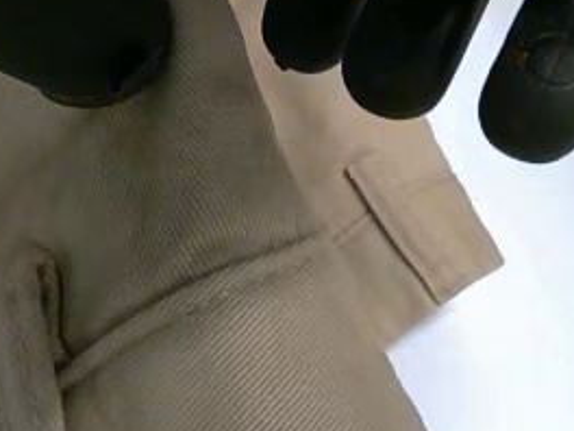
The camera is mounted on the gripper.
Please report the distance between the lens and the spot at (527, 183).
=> 505 millimetres or so.
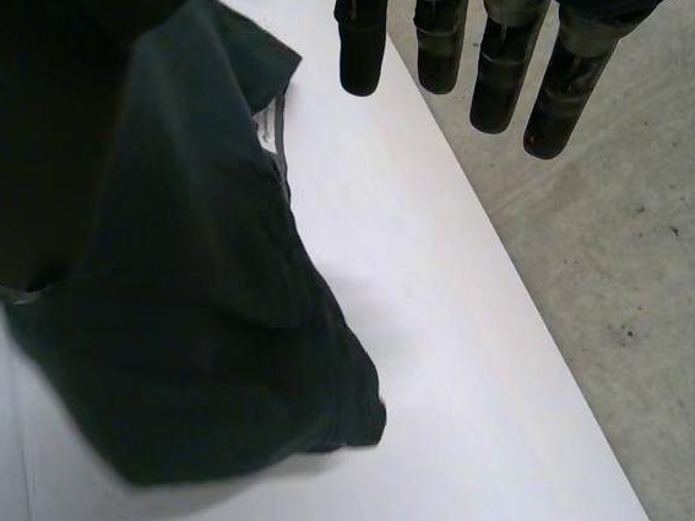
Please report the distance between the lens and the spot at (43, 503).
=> 169 millimetres or so.
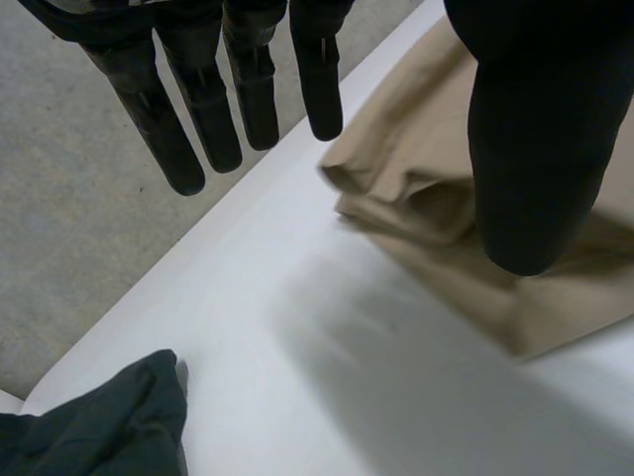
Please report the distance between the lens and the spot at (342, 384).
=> 202 millimetres or so.
